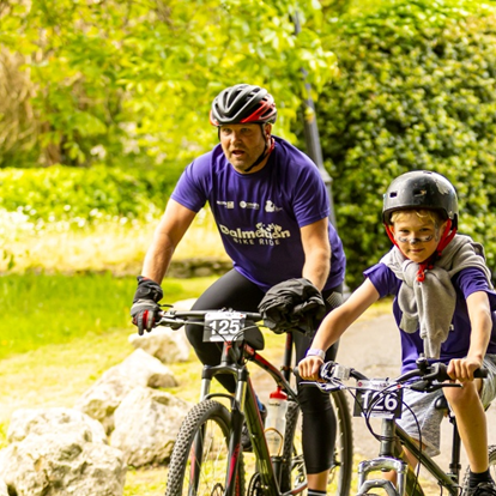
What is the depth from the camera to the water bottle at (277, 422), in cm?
1087.5
